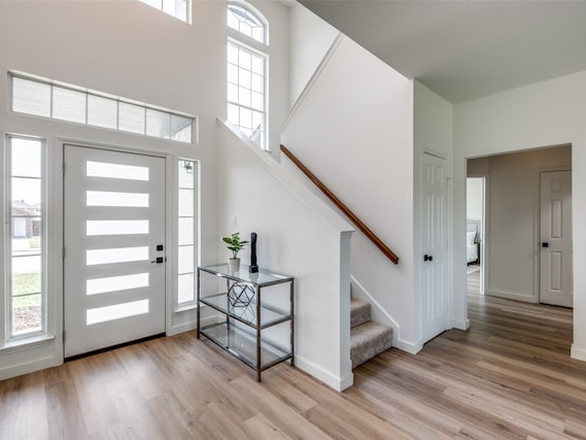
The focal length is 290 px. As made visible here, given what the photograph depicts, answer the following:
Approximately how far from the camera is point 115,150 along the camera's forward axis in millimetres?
3085

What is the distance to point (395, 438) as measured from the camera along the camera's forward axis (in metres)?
1.78

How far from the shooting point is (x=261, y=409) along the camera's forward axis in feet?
6.79

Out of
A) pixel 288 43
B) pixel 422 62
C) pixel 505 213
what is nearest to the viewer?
pixel 422 62

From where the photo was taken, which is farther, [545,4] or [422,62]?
[422,62]

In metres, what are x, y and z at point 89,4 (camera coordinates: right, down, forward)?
(-1.98, -2.09, 2.91)

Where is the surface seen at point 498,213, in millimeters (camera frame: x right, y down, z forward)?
(3359, -100, 4733)

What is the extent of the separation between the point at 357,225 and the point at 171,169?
2221mm

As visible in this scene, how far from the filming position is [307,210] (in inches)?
101

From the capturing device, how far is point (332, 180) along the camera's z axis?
3.60 m

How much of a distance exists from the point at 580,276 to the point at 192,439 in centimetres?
351

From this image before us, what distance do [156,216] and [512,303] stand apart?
518 cm

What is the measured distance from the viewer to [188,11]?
3.70m

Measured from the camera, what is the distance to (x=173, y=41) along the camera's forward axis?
3477 mm

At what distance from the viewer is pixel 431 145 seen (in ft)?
10.2

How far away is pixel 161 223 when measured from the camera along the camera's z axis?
3.38m

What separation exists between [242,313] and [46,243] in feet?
6.22

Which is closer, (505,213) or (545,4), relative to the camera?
(545,4)

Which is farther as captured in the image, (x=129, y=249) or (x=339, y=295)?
(x=129, y=249)

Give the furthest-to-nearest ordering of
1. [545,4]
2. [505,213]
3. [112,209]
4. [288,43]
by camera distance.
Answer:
1. [288,43]
2. [505,213]
3. [112,209]
4. [545,4]

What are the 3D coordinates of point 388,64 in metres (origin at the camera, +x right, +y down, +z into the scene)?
(0.86, -1.39, 2.61)

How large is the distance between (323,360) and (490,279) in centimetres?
390

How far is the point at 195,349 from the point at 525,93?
429cm
